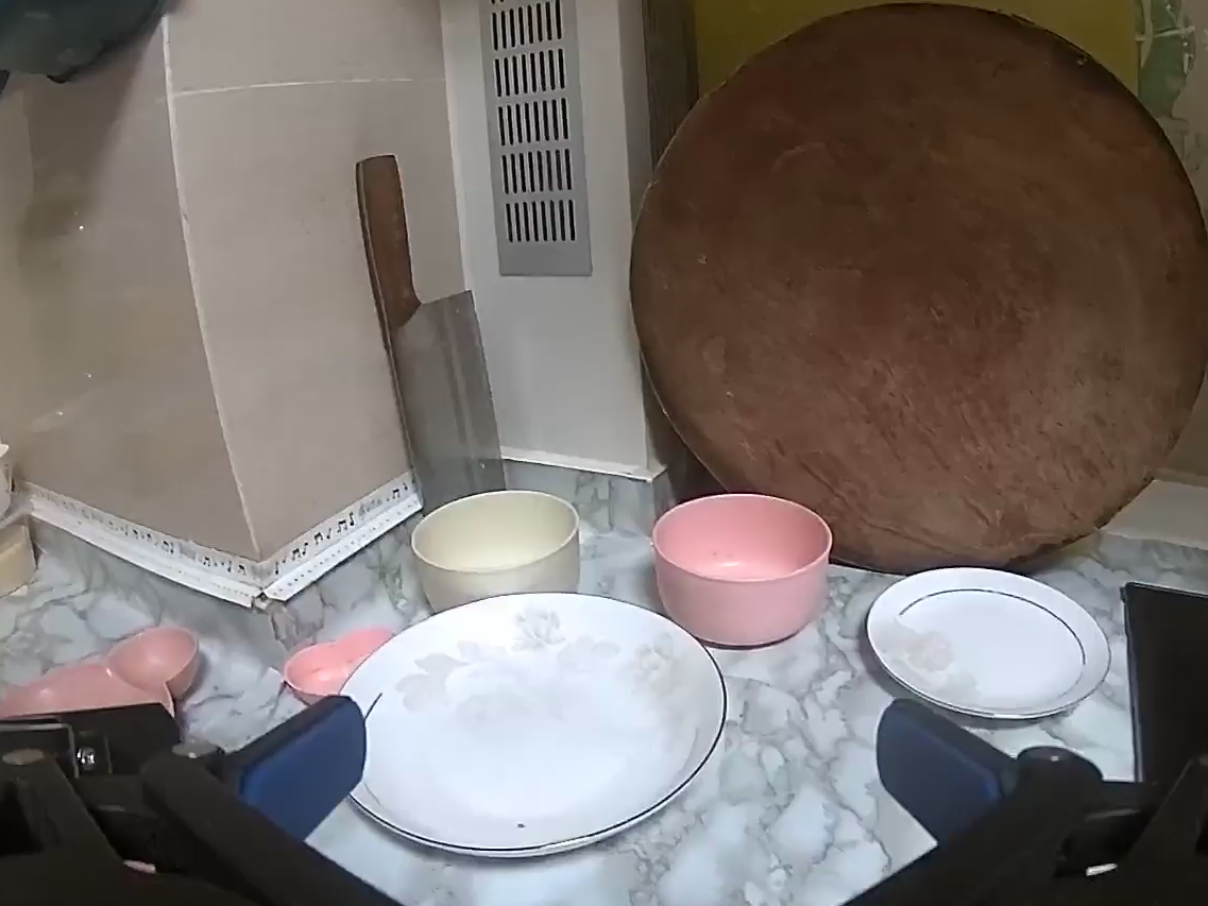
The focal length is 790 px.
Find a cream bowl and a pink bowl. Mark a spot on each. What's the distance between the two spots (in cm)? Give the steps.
Cream bowl: at (496, 541), depth ≈ 56.6 cm
Pink bowl: at (733, 550), depth ≈ 54.8 cm
Gap across the image ≈ 16.8 cm
Depth gap = 56.6 - 54.8 = 1.8 cm
Distance = √(gap across the image² + depth gap²) = √(16.8² + 1.8²) = 16.9 cm
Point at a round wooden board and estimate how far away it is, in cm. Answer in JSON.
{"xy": [921, 277], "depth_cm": 43.9}
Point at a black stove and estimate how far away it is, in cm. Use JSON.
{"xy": [1205, 689], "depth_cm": 38.1}
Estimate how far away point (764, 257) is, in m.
0.47
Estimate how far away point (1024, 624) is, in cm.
46.8
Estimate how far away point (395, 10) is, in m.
0.46
